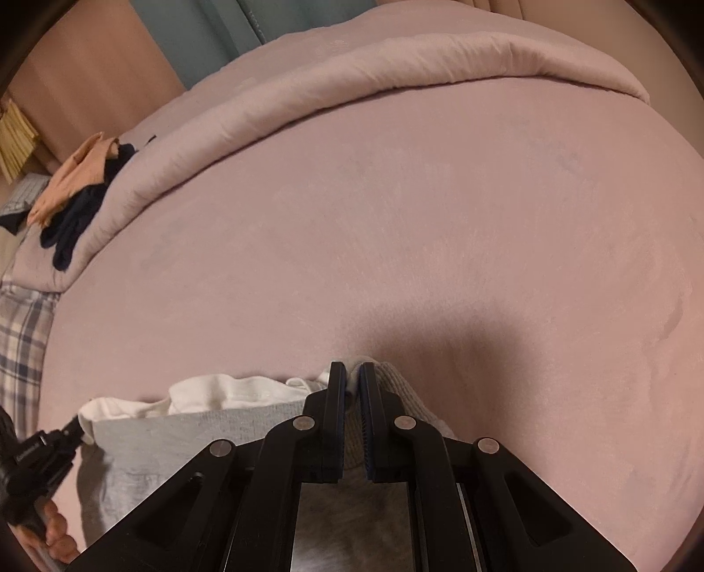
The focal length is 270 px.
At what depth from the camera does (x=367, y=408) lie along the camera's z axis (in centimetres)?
8.9

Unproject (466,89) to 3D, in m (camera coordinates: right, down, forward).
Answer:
(0.149, -0.279, 0.250)

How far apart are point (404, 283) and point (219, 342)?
13.6 centimetres

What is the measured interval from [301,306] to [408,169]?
14.2 cm

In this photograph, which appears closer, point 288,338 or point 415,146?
point 288,338

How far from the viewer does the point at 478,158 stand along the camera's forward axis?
0.622ft

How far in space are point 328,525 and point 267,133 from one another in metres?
0.418

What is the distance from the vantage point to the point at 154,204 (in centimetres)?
36.1

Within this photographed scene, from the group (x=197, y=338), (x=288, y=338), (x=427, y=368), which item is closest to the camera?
(x=427, y=368)

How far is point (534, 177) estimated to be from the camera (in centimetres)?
16.6

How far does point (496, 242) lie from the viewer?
15.3 centimetres

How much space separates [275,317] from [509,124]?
290mm

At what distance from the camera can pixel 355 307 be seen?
16.3 cm

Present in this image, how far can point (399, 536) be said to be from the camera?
9.5 centimetres

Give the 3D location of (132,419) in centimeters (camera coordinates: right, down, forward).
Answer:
(-19.0, 10.1, 16.3)

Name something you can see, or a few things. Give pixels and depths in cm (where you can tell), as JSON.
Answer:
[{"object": "plaid cloth", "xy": [22, 343]}, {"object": "rolled pink duvet", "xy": [396, 79], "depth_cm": 26.0}]

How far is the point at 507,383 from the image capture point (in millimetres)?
117

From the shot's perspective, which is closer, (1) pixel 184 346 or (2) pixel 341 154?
(1) pixel 184 346
